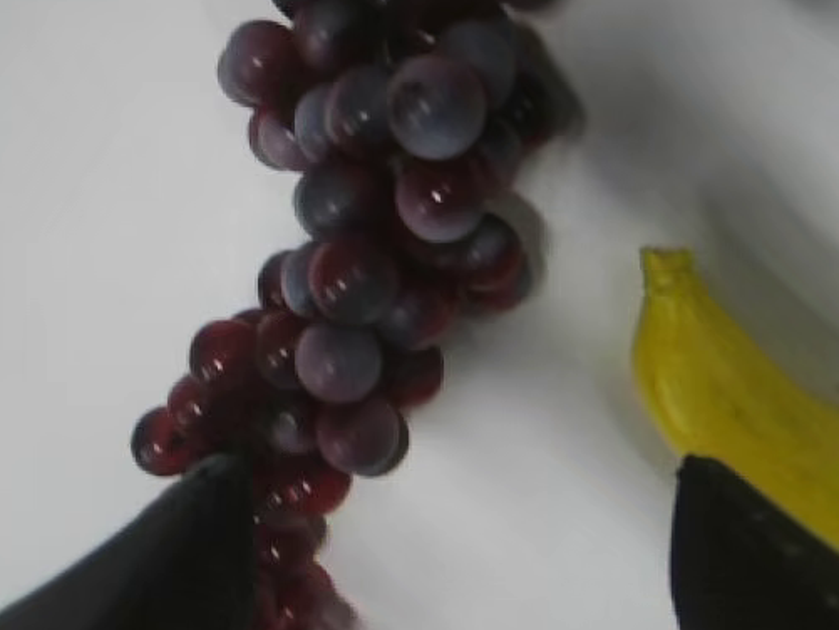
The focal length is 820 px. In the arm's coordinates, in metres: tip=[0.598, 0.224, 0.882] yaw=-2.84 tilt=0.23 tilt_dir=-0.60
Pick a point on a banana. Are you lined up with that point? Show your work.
Banana: at (809, 424)
Going straight down, the gripper lands at: (512, 344)
Error right in the picture ≈ 0.073 m
Error up in the picture ≈ -0.009 m
Picture right, in the arm's axes = (cos(yaw), sin(yaw)) = (cos(-2.84), sin(-2.84)) = (-0.955, -0.297)
Picture up, in the arm's axes = (-sin(yaw), cos(yaw)) = (0.297, -0.955)
Move = error right * picture right + error up * picture up = 0.073 * (-0.955, -0.297) + (-0.009) * (0.297, -0.955) = (-0.072, -0.013) m
Goal = tip + move = (0.598, 0.224) + (-0.072, -0.013) = (0.526, 0.211) m
Distance to move = sqrt((-0.072)^2 + (-0.013)^2) = 0.073 m
Lined up (within 0.02 m)? 0.073 >= 0.02, so no
